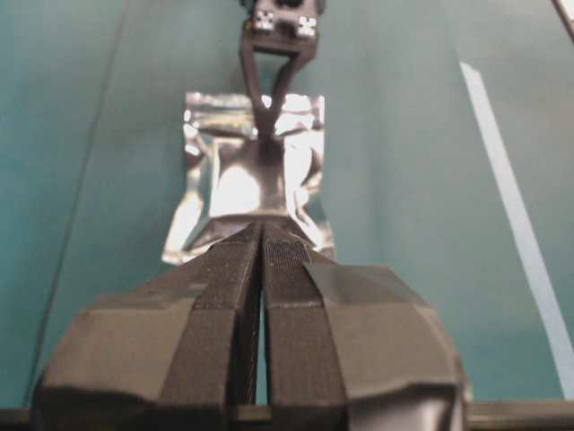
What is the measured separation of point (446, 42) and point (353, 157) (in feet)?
0.557

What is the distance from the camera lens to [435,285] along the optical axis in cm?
36.9

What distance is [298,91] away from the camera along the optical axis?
1.542ft

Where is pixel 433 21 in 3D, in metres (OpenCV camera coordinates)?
(0.147, -0.177, 0.533)

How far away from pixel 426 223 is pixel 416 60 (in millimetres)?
173

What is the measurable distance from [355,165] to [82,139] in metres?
0.207

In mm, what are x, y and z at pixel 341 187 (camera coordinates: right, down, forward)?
(47, -18, 414)

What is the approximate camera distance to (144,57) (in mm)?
488

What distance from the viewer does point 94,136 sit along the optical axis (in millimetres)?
433

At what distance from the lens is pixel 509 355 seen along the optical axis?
0.342 m

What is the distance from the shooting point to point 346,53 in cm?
50.0

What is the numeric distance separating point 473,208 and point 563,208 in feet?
0.214

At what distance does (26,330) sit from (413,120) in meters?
0.316

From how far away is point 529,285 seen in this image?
0.367m

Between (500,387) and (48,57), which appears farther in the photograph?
(48,57)

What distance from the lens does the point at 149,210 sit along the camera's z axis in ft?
1.303

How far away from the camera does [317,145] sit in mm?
438

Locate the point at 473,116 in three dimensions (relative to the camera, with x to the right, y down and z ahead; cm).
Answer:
(15.9, -7.7, 46.0)

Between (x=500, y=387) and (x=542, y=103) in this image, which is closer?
(x=500, y=387)

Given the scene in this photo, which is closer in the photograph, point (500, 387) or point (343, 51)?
point (500, 387)

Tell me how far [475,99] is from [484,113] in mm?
18
